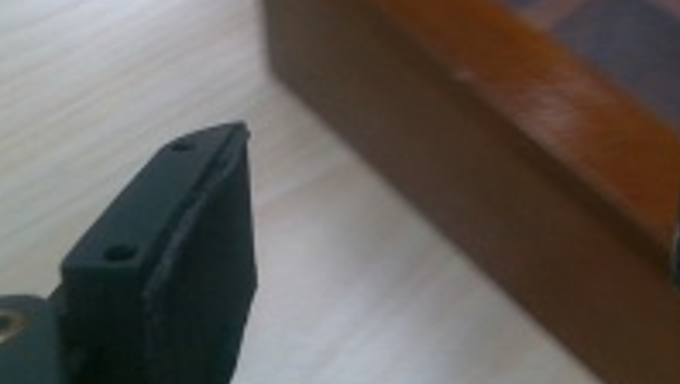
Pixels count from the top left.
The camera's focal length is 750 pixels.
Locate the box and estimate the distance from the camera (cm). x=558, y=111, 15.4 cm
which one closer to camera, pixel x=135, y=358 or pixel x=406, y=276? Pixel x=135, y=358.
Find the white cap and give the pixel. Not in the image.
